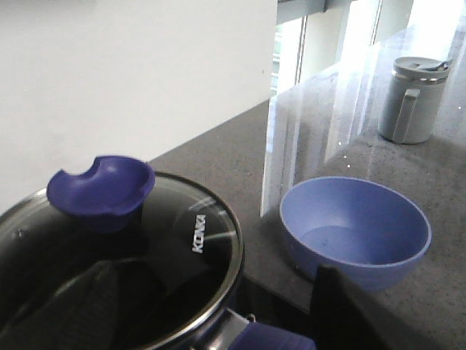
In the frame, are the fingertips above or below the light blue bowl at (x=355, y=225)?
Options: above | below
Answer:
below
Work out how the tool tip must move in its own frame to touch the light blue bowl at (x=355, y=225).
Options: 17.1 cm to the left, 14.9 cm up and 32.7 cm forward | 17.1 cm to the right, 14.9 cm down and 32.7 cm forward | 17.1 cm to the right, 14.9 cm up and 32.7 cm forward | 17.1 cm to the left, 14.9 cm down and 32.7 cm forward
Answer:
17.1 cm to the right, 14.9 cm down and 32.7 cm forward
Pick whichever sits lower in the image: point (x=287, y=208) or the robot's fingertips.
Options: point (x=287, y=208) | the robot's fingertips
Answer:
the robot's fingertips
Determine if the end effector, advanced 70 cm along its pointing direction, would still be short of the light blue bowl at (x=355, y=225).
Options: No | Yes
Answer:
No
